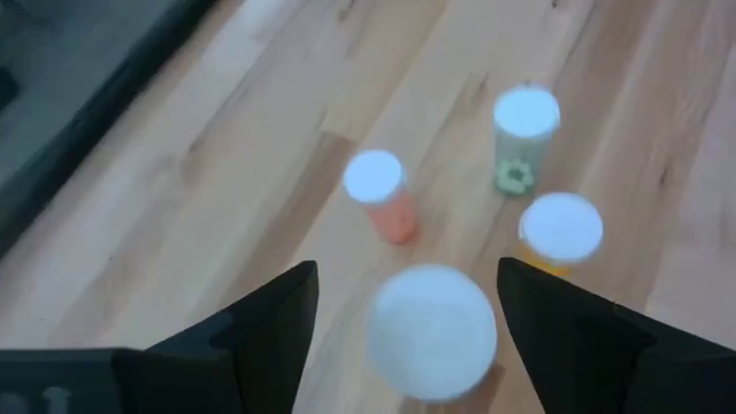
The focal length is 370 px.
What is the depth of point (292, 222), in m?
0.24
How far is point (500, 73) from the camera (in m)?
0.24
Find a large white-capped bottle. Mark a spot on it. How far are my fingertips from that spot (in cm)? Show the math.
Where the fingertips would meet: at (405, 276), depth ≈ 11.0 cm
Large white-capped bottle: at (431, 334), depth ≈ 12.7 cm
Forward = object depth − fingertip depth = 12.7 − 11.0 = 1.7 cm
Right of the fingertips ≈ 1.1 cm
Down from the fingertips ≈ 2.3 cm
Distance = √(forward² + right² + down²) = √(1.7² + 1.1² + 2.3²) = 3.1 cm
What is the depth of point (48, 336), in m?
0.25
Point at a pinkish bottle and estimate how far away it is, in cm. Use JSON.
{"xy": [377, 189], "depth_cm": 16.0}
